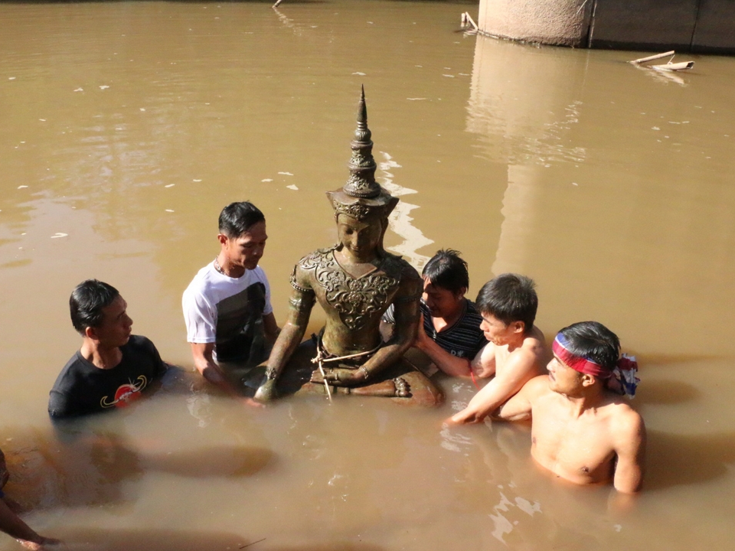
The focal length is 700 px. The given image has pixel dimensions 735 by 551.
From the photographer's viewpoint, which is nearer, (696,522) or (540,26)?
(696,522)

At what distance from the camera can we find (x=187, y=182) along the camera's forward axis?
688cm

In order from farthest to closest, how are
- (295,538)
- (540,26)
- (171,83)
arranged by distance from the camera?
(540,26) > (171,83) > (295,538)

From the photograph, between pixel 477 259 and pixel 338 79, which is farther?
pixel 338 79

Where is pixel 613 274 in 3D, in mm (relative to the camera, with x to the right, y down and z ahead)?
(1903, -9, 5461)

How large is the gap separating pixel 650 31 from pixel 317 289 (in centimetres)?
1241

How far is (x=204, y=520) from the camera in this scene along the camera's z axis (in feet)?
10.6

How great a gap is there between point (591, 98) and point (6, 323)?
8506mm

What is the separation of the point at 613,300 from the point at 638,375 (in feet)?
3.01

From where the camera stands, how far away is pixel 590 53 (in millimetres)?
13349

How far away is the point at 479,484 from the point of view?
3511 mm

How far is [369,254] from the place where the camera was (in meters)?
3.57

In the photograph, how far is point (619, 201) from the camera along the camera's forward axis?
672cm

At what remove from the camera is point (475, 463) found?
365 centimetres

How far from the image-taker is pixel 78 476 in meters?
3.47

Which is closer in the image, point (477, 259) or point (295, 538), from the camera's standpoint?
point (295, 538)

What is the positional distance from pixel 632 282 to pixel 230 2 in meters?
16.3

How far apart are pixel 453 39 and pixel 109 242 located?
1115 cm

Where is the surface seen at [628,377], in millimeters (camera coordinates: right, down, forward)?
(1228, 482, 3328)

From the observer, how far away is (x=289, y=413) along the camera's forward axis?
3.89 meters

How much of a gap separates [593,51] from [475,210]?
8.72 m

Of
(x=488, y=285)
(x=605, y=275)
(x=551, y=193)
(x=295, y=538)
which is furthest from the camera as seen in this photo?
(x=551, y=193)

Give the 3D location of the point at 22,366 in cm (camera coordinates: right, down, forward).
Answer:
(-210, 55, 425)
